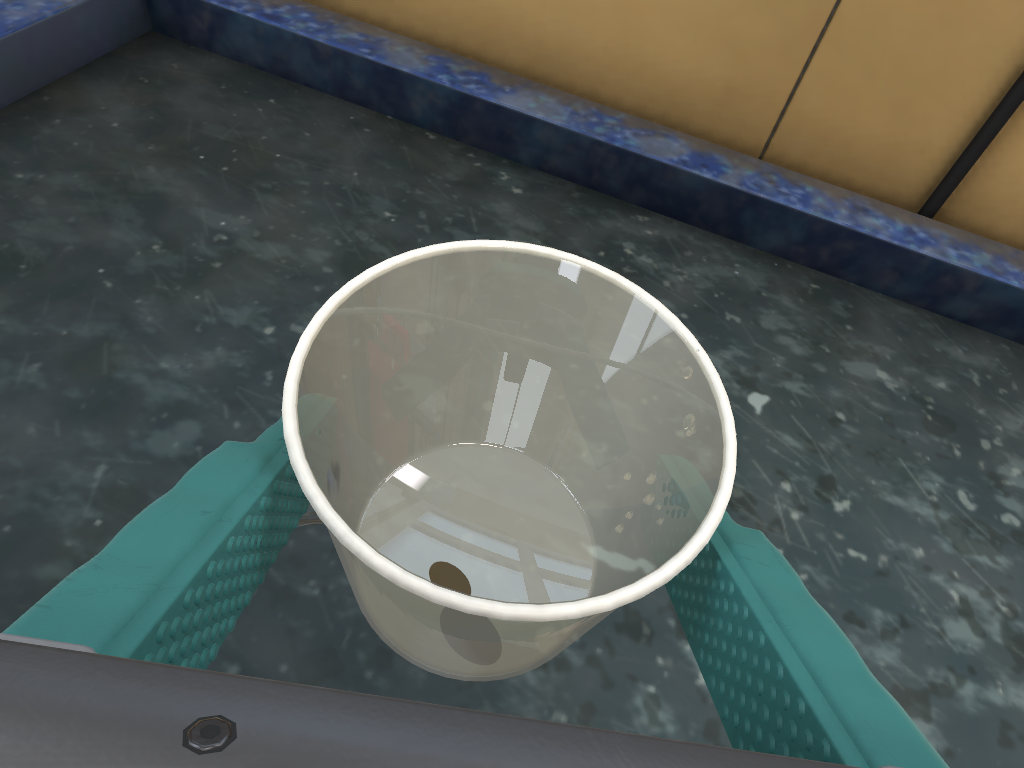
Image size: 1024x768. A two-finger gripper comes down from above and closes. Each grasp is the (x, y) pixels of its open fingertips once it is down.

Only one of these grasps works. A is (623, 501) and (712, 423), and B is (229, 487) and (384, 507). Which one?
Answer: B

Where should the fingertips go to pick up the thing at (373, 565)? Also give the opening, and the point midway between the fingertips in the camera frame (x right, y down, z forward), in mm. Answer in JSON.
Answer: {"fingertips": [[580, 449], [752, 467]], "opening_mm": 50, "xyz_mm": [43, 21, 193]}

